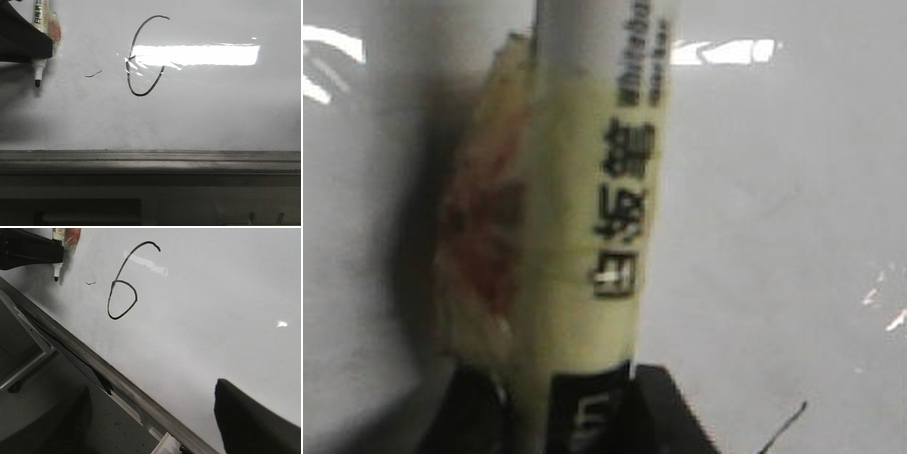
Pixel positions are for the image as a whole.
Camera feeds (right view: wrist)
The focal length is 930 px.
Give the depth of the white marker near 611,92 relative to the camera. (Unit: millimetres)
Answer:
84 millimetres
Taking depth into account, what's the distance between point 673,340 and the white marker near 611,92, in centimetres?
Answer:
7.3 centimetres
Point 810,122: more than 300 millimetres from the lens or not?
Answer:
no
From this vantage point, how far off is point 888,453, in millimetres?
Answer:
186 millimetres
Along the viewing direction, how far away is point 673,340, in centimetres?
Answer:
15.0 centimetres
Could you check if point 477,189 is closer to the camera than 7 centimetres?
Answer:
no
